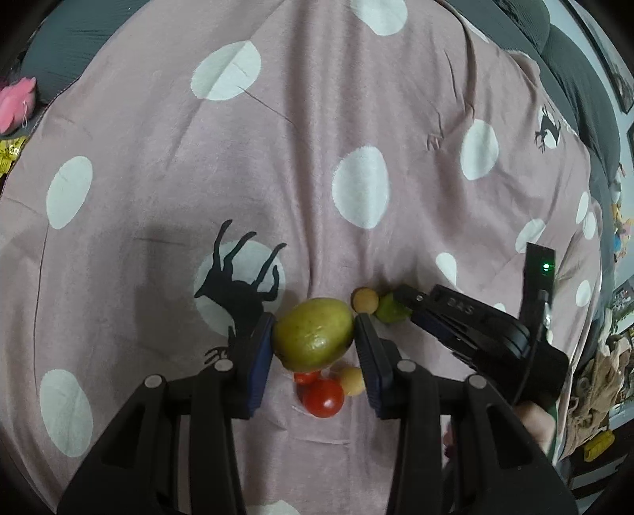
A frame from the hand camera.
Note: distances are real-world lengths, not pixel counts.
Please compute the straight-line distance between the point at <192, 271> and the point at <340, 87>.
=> 19 centimeters
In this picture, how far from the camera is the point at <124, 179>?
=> 14 centimeters
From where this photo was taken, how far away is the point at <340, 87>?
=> 17 centimeters
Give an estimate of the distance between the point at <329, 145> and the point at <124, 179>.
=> 17 centimeters
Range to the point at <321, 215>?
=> 19 centimeters
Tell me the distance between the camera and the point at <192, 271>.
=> 16 centimeters
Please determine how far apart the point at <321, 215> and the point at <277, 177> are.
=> 5 centimeters
